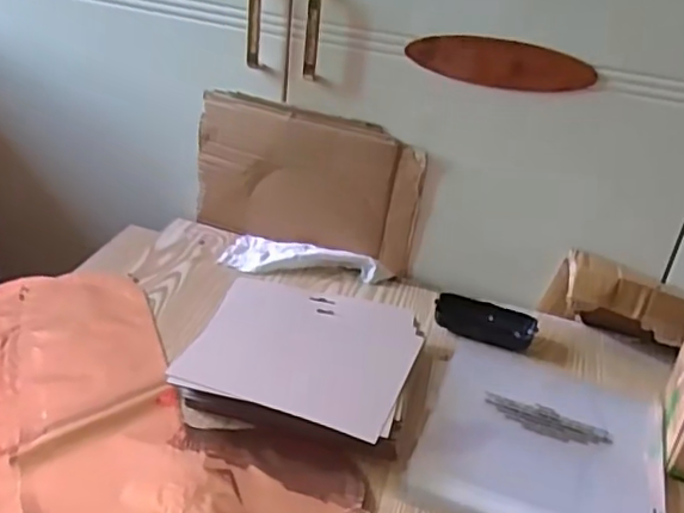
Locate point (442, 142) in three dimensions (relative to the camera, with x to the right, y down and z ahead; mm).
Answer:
(115, -131, 797)

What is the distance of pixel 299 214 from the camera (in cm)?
88.1

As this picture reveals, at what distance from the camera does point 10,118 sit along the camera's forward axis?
1.06 meters

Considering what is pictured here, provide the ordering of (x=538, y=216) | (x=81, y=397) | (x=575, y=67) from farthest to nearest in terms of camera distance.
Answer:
1. (x=538, y=216)
2. (x=575, y=67)
3. (x=81, y=397)

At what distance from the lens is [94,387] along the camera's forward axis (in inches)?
25.21

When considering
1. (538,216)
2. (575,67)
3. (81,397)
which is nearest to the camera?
(81,397)

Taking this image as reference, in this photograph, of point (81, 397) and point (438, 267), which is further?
point (438, 267)

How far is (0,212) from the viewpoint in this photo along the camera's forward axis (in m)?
1.08

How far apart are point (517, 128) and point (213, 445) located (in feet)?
1.53

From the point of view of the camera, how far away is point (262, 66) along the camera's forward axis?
799 millimetres

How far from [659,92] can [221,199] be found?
52.9 cm

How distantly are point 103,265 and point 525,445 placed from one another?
0.50m

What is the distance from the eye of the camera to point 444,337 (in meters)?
0.75

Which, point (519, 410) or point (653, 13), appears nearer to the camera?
point (519, 410)

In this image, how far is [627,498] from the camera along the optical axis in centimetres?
57.9

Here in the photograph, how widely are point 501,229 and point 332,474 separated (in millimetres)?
378

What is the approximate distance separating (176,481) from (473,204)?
459 millimetres

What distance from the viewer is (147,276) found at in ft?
2.64

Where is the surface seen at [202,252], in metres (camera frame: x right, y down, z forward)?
(-0.174, -0.005, 0.863)

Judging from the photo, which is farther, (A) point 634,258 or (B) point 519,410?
(A) point 634,258

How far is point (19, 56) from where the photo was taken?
103.8 centimetres

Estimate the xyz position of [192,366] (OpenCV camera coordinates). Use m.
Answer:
(-0.133, 0.099, 0.621)

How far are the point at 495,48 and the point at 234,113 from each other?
31.6 cm
